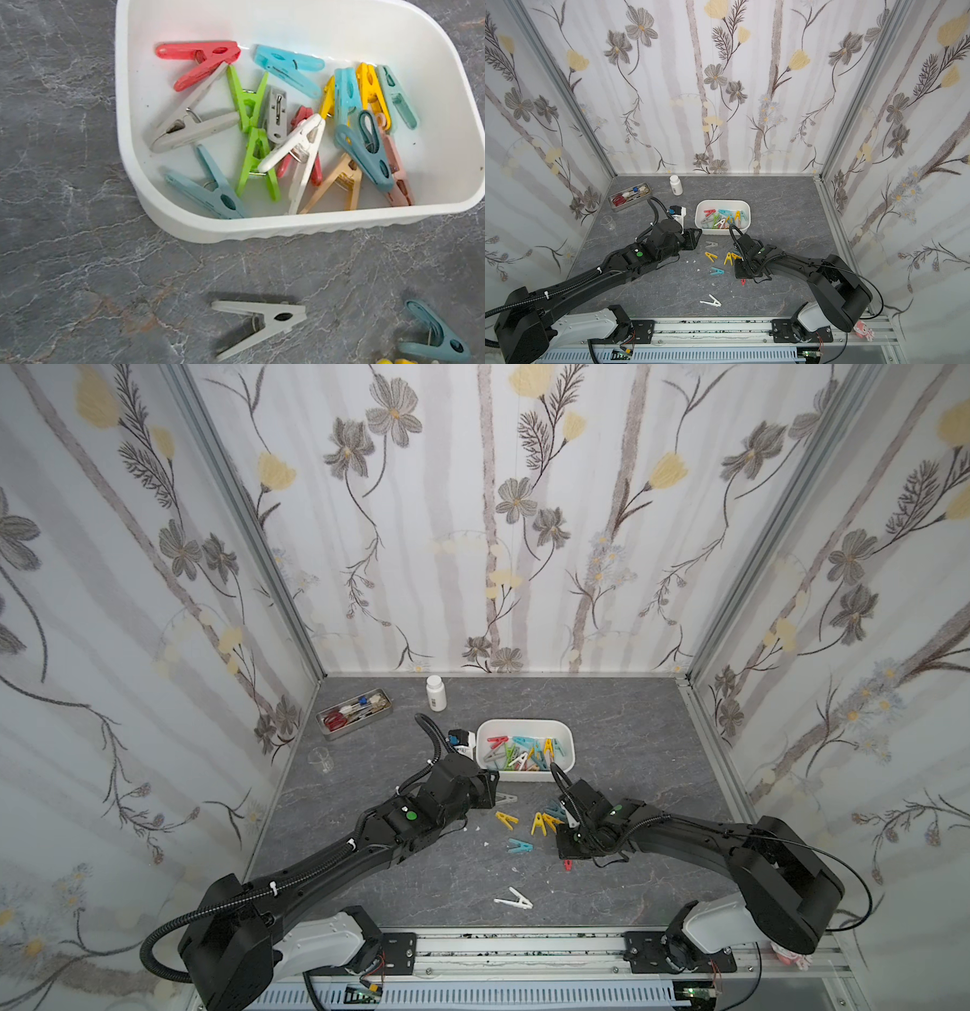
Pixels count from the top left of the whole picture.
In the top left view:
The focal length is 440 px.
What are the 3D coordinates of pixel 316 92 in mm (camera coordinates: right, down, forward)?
(59, -65, 333)

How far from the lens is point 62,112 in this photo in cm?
29.1

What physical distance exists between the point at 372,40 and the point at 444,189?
0.421 feet

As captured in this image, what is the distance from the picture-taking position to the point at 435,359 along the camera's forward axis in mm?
295

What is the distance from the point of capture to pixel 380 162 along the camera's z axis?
30.9 centimetres

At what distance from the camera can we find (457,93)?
30.7 centimetres

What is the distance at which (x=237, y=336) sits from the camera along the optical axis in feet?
0.885

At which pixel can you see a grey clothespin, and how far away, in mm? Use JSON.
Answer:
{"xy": [259, 323], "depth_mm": 272}

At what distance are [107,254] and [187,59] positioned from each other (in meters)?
0.133

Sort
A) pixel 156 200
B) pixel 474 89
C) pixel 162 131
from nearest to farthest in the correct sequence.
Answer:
1. pixel 156 200
2. pixel 162 131
3. pixel 474 89

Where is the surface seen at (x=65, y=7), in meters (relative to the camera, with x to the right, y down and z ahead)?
(-0.110, -0.107, 0.316)

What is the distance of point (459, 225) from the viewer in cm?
34.1

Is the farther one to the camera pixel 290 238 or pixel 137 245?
pixel 290 238

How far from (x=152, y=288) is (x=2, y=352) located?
6.9 centimetres

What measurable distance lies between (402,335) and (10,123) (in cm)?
27.1

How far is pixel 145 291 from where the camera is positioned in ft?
0.875

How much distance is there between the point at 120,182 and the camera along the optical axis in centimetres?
28.5

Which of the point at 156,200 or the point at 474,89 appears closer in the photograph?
the point at 156,200
